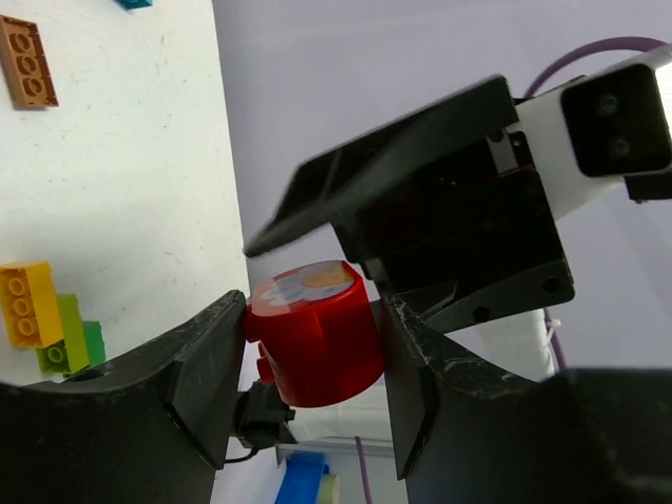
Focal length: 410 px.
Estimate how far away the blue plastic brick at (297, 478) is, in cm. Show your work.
Actual size ~ 7.8 cm
Endpoints: (286, 475), (319, 484)
Size in pixels = sqrt((319 - 286)**2 + (484 - 475)**2) = 34 px
Depth = focal length * actual size / size in pixels = 410 * 7.8 / 34 = 94.1 cm
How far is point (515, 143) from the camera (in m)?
0.186
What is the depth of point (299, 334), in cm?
12.2
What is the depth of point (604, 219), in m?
0.671
